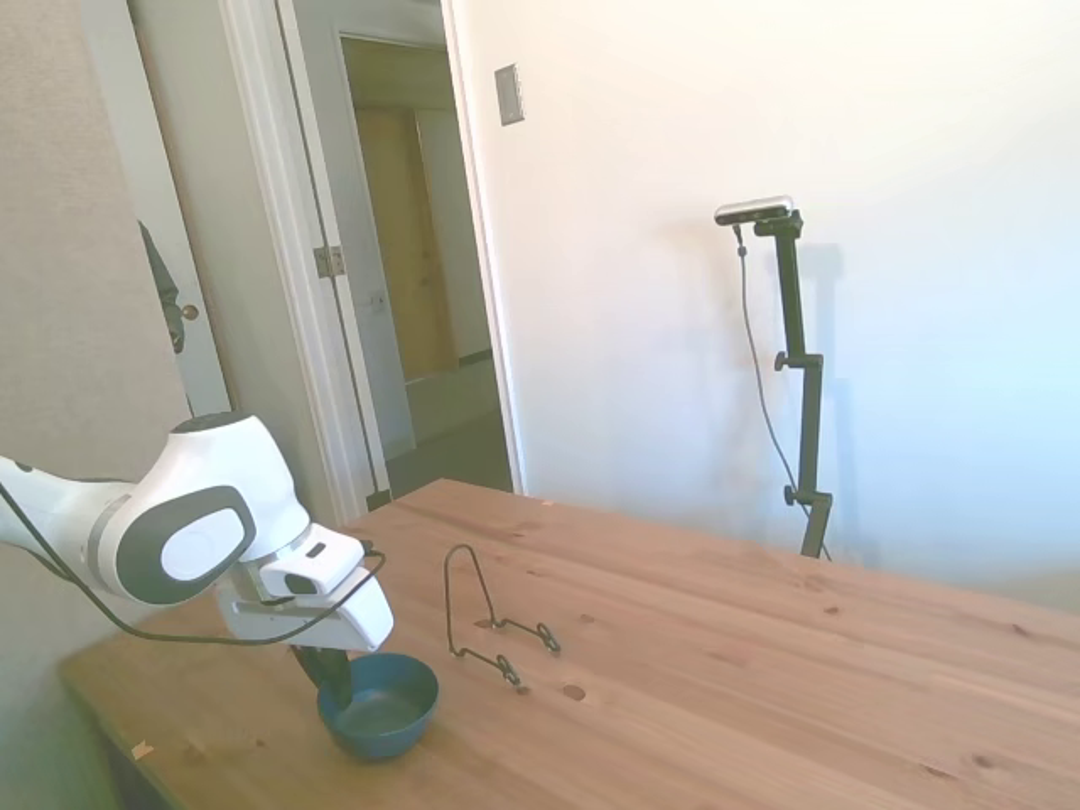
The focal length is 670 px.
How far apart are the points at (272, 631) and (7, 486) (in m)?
0.275
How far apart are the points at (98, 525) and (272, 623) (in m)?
0.208
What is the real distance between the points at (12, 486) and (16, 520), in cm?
2.8
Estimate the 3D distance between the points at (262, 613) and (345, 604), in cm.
12.6
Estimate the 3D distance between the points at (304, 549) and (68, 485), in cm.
20.7
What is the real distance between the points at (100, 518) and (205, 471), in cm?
8.6
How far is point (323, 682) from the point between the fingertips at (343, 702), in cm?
4.1
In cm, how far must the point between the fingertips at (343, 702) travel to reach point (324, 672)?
5.6
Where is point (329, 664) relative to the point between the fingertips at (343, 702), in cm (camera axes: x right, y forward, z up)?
-0.2, -4.0, 5.8
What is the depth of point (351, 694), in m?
0.732
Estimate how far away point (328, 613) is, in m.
0.649
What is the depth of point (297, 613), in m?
0.664
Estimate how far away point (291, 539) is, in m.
0.630
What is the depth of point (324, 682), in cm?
70.8
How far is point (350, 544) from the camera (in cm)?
65.0
